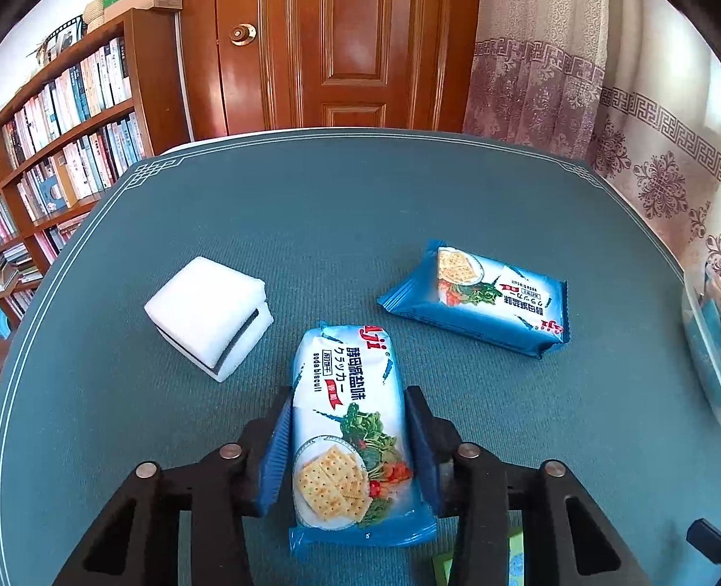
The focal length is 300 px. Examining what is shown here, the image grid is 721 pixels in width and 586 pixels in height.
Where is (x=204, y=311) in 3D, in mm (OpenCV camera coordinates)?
(-70, 7, 122)

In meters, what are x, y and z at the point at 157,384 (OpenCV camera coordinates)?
(-0.106, 0.045, 0.123)

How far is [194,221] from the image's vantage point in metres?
0.216

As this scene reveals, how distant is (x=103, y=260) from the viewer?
0.186 metres

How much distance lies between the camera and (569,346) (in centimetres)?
15.0

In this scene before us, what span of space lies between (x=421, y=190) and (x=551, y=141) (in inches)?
16.19

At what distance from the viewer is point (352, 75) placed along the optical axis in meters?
0.689

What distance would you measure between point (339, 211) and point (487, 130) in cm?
56.2

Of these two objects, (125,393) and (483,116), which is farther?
(483,116)

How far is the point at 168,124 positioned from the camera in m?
0.604

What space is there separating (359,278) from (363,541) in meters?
0.137

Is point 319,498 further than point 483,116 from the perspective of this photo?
No

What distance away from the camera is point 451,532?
8.7 centimetres

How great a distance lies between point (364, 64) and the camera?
2.188 ft

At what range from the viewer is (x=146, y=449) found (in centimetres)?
10.0

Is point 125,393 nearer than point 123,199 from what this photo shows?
Yes

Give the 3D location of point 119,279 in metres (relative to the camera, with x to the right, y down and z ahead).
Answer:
(-0.182, -0.015, 0.172)

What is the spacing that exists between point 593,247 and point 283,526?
0.327 metres

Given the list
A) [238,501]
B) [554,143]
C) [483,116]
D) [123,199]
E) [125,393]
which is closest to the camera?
[238,501]

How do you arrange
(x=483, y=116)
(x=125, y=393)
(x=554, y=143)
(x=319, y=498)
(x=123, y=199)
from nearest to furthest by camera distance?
(x=319, y=498) → (x=125, y=393) → (x=123, y=199) → (x=554, y=143) → (x=483, y=116)

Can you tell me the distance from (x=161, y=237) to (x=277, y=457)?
0.685ft

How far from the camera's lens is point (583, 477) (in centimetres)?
9.6

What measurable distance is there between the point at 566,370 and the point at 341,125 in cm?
87.2
